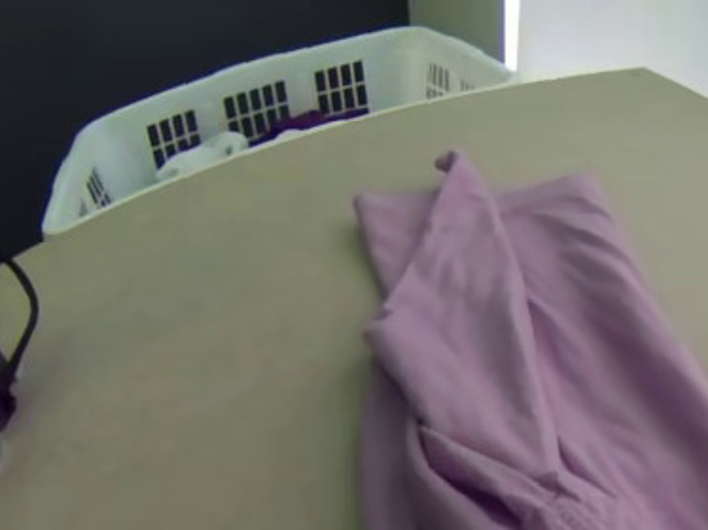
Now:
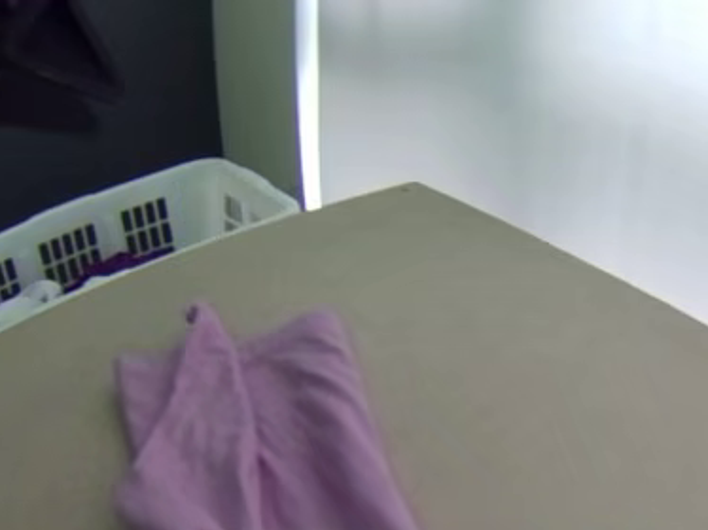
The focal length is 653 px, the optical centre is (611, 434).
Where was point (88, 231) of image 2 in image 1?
[277, 88]
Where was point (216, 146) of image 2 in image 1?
[404, 18]
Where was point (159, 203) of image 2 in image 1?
[357, 66]
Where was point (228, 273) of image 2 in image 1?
[458, 131]
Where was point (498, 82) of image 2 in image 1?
out of view
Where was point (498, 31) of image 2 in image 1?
out of view
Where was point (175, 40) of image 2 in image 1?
out of view
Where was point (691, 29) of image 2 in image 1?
out of view
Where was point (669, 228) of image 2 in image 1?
out of view
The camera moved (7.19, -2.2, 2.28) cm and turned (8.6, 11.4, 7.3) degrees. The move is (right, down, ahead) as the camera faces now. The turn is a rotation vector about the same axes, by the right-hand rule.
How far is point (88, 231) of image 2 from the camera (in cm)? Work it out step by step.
Match in image 1: (277, 88)
Lens distortion: too large to triangulate
Depth by eye ~ 70.3 cm
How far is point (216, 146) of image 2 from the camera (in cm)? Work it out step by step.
Match in image 1: (404, 18)
Lens distortion: too large to triangulate
Depth by eye ~ 124.4 cm
